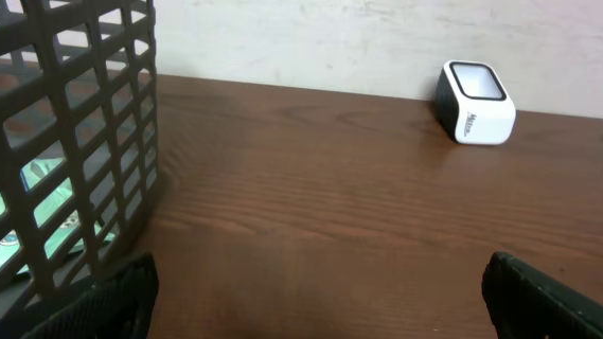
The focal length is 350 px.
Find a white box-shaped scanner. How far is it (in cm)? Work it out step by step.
Position in the image: (475, 104)
Endpoints: (434, 101), (513, 104)
Size in the image = sqrt((513 - 434)^2 + (104 - 101)^2) = 79 px
Actual size: about 11.5 cm
Depth = focal length * actual size / size in the image = 350 * 11.5 / 79 = 50.9 cm
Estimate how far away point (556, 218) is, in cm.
38.2
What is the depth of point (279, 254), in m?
0.302
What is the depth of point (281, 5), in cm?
54.4
